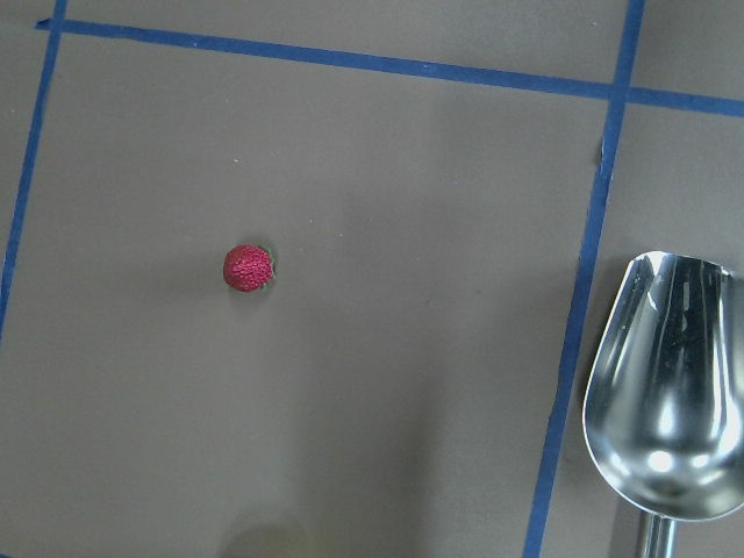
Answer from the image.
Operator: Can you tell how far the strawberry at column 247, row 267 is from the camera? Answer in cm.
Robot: ~34.2 centimetres.
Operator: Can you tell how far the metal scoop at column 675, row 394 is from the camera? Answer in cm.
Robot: ~30.2 centimetres.
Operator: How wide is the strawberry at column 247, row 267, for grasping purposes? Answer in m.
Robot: ~0.032 metres.
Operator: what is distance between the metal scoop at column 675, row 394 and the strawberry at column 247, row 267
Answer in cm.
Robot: ~26.4 centimetres.
